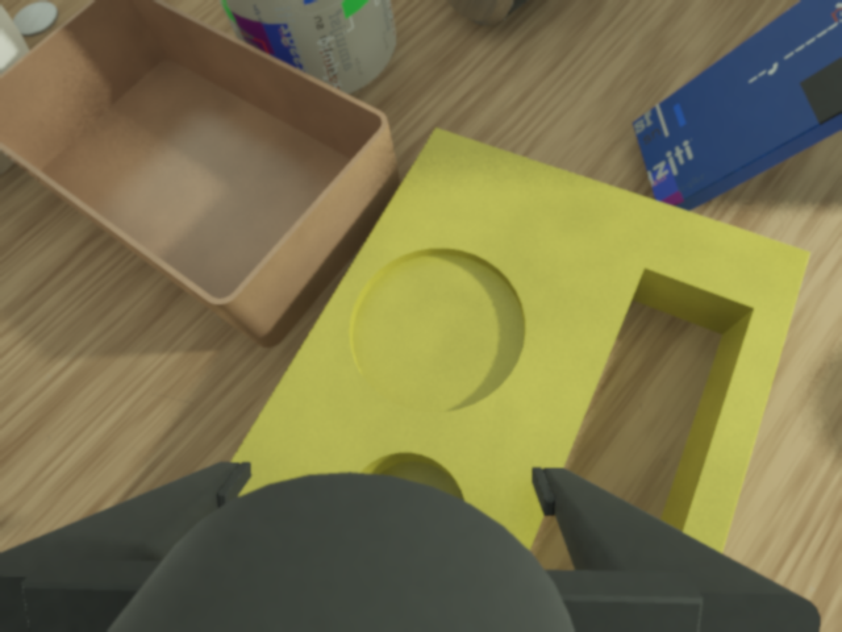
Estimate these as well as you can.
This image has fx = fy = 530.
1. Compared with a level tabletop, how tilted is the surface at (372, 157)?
90°.
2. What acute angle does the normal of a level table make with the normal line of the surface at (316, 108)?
90°.
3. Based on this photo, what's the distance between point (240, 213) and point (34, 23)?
0.175 m.
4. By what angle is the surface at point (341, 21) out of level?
90°.
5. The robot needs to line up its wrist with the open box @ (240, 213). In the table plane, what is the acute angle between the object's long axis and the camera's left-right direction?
36°.
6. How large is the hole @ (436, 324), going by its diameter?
0.054 m.
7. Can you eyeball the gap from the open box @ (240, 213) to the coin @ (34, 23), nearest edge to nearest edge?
0.071 m.
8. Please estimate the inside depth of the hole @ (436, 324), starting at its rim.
0.005 m.
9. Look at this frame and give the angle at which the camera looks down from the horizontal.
67°.
